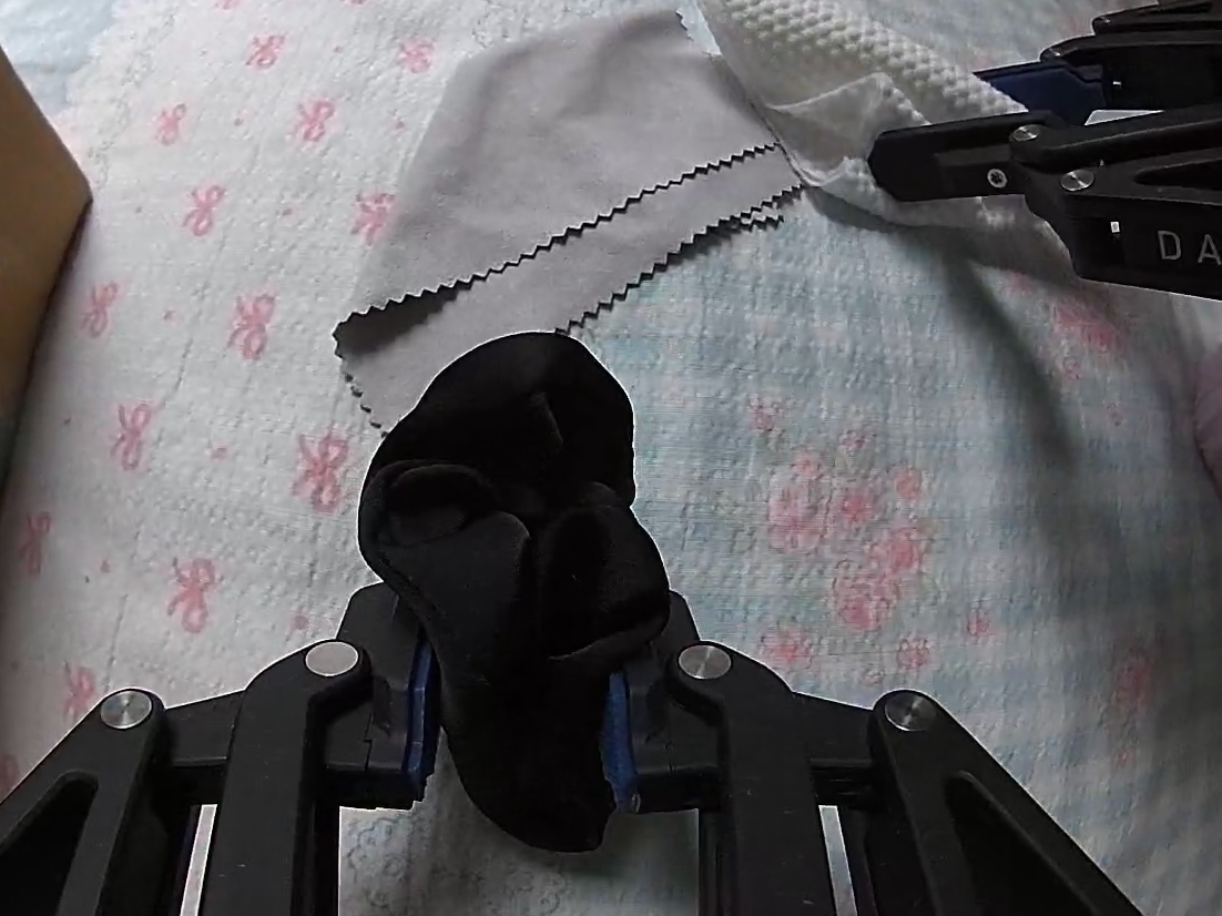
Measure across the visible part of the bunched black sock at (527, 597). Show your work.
Physical size ≈ 3.4 cm
Opposite edges: (416, 621), (663, 568)
Size in pixels = √((663 − 416)² + (621 − 568)²) = 253 px
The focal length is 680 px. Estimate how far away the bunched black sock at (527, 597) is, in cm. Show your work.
Distance = focal length × physical size ÷ size in pixels = 680 × 3.4 ÷ 253 = 9.1 cm
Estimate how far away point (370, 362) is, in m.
0.136
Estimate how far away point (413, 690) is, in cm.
7.9
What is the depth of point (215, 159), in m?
0.161
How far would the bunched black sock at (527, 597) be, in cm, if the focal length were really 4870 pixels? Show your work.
Distance = focal length × physical size ÷ size in pixels = 4870 × 3.4 ÷ 253 = 65.4 cm
